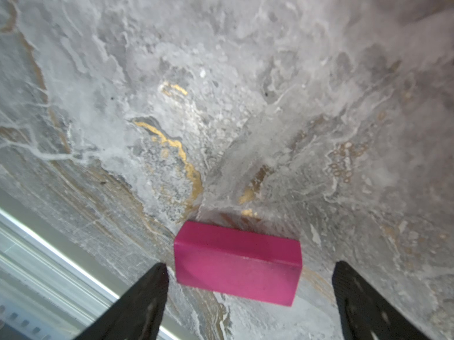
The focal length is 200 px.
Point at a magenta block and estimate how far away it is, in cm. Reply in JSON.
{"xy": [237, 263], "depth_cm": 8.9}
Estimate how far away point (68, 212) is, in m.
0.113
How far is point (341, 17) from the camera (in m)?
0.063
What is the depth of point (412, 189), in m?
0.081
